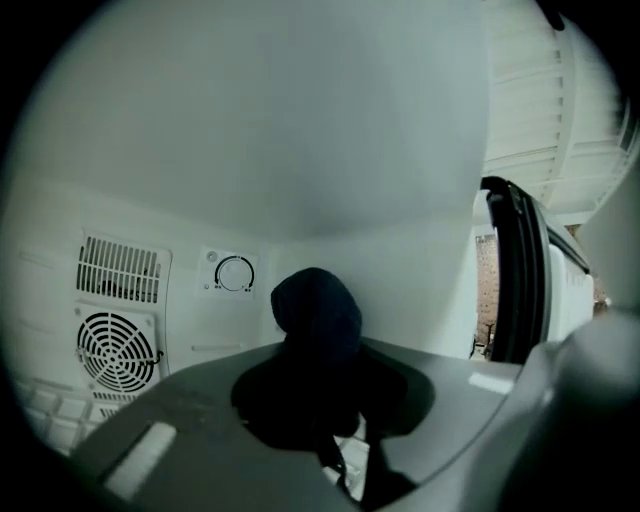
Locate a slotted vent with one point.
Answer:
(122,267)

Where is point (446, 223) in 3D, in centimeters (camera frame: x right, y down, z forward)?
(7.9, -2.4, 8.3)

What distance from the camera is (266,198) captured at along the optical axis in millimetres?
90

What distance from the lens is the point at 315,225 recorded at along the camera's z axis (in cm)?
12.2

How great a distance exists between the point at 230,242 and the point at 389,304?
0.17m

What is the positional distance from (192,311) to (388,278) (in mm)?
182

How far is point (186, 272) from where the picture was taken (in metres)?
0.12

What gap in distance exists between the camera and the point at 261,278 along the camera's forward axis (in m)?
0.18

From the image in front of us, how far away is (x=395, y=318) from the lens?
0.09 metres

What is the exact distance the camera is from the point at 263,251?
177mm

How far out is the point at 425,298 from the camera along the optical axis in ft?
0.28

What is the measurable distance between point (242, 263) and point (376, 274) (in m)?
0.14

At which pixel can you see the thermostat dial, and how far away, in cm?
[233, 274], 15.2 cm

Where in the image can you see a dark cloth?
[318,308]

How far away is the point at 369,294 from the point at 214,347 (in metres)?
0.17

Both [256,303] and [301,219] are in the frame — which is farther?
[256,303]

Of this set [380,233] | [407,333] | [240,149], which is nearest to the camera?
[240,149]

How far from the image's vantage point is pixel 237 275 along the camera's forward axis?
0.509 ft

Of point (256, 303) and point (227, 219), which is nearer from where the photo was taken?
point (227, 219)

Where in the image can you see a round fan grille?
[116, 346]

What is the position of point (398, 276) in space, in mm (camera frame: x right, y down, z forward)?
(50, 12, 99)
